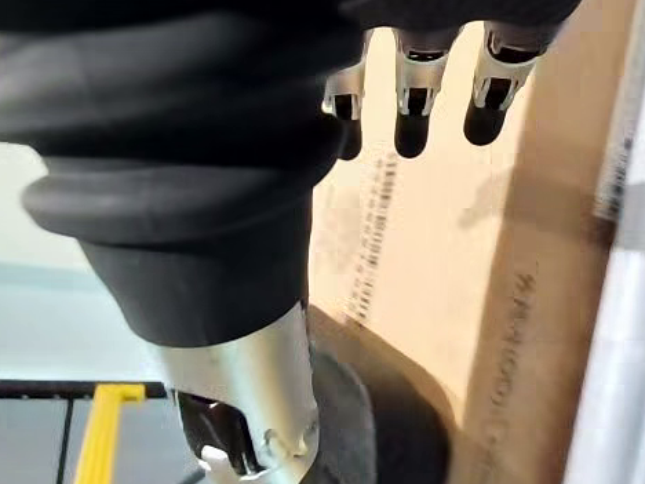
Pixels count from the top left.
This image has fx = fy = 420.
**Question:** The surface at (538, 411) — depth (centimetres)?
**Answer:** 15.7 centimetres

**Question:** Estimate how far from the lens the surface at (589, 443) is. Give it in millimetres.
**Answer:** 151 millimetres

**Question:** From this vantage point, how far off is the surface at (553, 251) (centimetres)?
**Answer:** 15.6 centimetres

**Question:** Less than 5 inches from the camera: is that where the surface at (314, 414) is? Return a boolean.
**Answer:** true

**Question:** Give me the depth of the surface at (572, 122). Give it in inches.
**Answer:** 6.1 inches

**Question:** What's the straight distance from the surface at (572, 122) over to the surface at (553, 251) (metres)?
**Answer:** 0.050 metres

